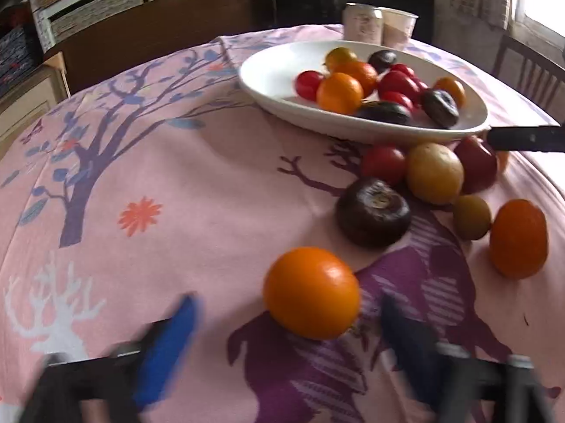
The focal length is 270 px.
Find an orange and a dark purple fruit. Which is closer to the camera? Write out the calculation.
Orange: at (311, 289), depth ≈ 9.5 cm
Dark purple fruit: at (383, 110), depth ≈ 15.5 cm
Comparison: 9.5 < 15.5
Answer: orange
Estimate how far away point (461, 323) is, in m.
0.110
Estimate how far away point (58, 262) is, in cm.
13.4
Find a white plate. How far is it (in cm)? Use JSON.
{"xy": [267, 75], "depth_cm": 24.5}
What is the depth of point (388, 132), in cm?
15.1
